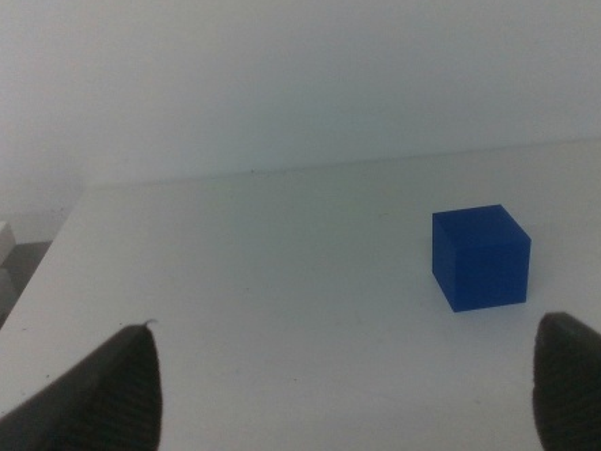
Width-wise, the blue cube comes in at 6.7 centimetres.
